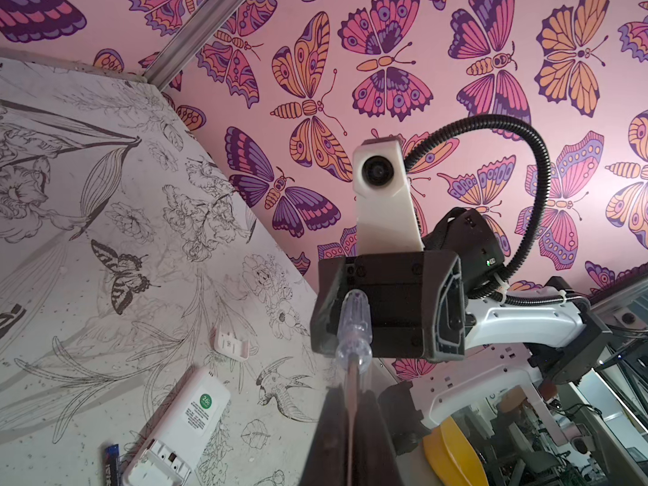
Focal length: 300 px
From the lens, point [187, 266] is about 47.9 cm away.
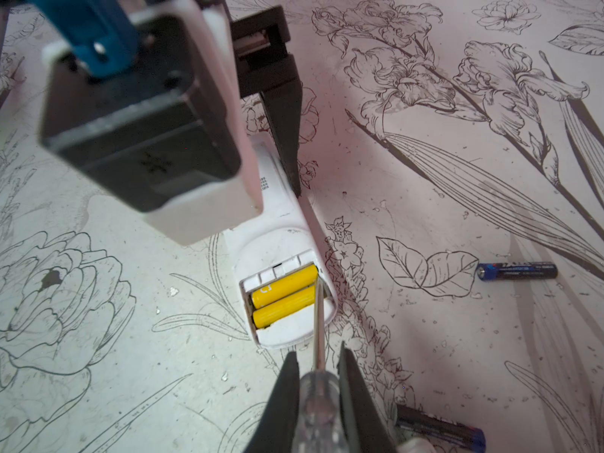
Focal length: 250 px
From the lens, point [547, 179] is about 17.6 cm away.
